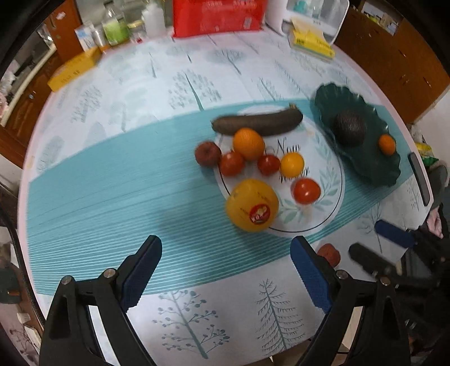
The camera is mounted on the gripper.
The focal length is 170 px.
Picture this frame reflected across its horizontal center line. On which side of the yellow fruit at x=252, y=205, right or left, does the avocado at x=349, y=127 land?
Right.
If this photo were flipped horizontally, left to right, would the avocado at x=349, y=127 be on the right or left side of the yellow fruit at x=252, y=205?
Left.
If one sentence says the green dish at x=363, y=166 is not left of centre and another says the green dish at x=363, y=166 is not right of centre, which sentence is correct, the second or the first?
The first.
